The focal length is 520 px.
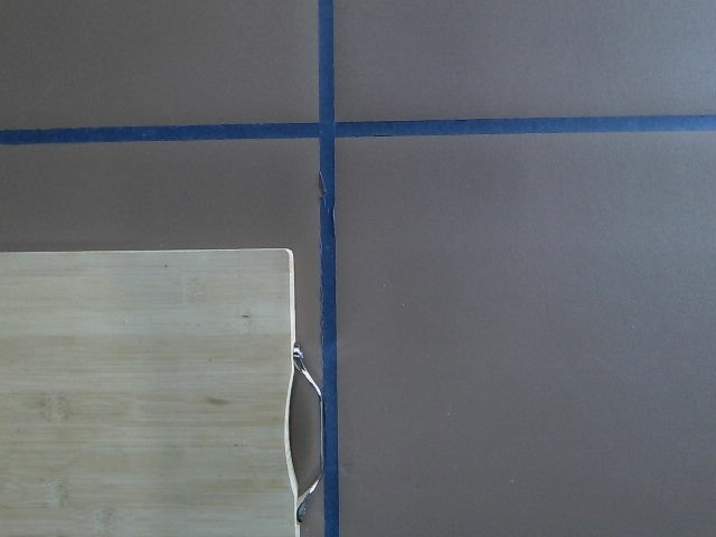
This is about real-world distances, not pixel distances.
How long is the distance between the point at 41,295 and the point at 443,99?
0.967ft

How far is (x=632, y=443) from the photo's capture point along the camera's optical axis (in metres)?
0.35

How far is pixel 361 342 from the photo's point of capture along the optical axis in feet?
1.15

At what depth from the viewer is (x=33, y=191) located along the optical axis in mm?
352

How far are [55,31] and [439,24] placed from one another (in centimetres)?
26.0

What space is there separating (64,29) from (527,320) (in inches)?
14.57

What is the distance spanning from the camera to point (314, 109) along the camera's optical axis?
1.138 feet

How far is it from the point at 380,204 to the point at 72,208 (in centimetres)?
21.0

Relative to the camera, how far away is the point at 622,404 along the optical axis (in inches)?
13.63

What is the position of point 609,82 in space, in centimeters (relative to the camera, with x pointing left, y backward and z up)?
(-16.5, -34.2, 12.2)

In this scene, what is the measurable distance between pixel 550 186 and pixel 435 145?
0.08 m

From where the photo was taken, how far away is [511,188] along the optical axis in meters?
0.34

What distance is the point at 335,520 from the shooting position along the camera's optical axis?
352 millimetres

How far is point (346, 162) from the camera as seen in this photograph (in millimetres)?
347

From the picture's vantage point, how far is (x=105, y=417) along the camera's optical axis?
1.110 ft

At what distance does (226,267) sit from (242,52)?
0.15 metres

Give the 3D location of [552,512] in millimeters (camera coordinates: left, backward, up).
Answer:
(-130, -348, -166)

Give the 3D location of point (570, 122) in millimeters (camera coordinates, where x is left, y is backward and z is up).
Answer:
(-140, -343, 96)
